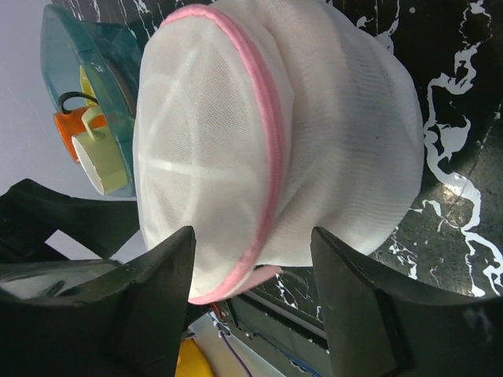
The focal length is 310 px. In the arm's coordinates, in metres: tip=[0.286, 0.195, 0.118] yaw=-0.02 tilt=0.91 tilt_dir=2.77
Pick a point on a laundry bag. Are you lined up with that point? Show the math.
Laundry bag: at (278, 129)
Where the gripper would land if lowered straight down: (251, 231)
Gap right in the picture ≈ 0.011 m
Gap up in the picture ≈ 0.055 m
Picture right, in the arm's axes = (cos(yaw), sin(yaw)) = (cos(-0.02), sin(-0.02)) = (1.000, -0.020)
Picture up, in the arm's axes = (-sin(yaw), cos(yaw)) = (0.020, 1.000)
Move = gap right * picture right + gap up * picture up = 0.011 * (1.000, -0.020) + 0.055 * (0.020, 1.000) = (0.012, 0.055) m
New position = tip + move = (0.286, 0.195) + (0.012, 0.055) = (0.298, 0.250) m
Length of the move = sqrt(0.012^2 + 0.055^2) = 0.056 m
Lined up (within 0.02 m)? 0.056 >= 0.02, so no
